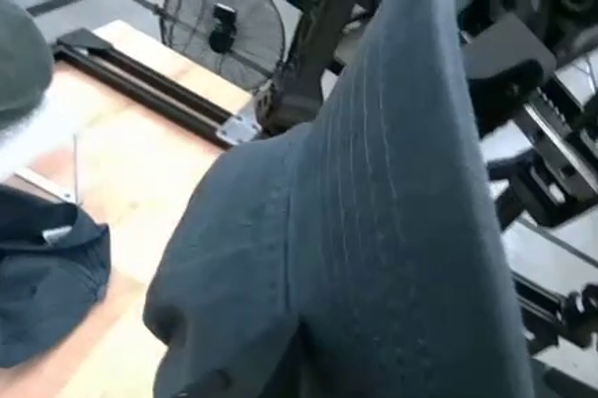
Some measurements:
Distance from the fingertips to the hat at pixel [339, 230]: 2.9 cm.
